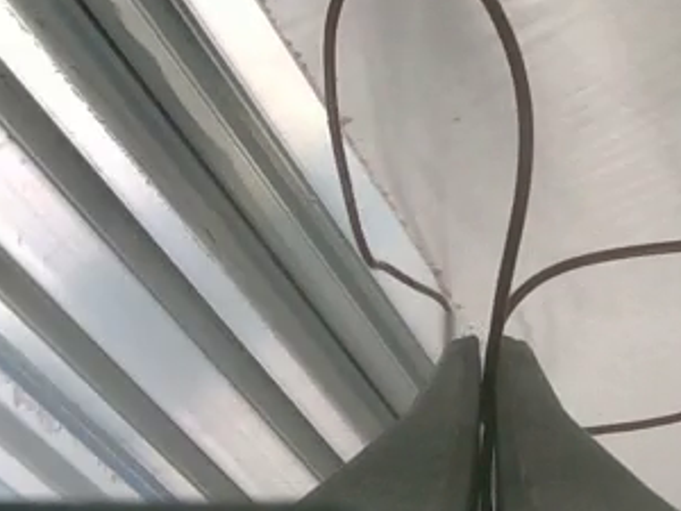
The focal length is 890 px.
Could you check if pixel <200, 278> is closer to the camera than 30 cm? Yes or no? yes
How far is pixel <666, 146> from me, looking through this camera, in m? It's about 0.192 m away.
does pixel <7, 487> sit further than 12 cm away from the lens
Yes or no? yes
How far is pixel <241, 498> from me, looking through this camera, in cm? Roughly 25.7 cm.
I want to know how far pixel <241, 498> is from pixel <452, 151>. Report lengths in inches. They're about 4.8 in apart.
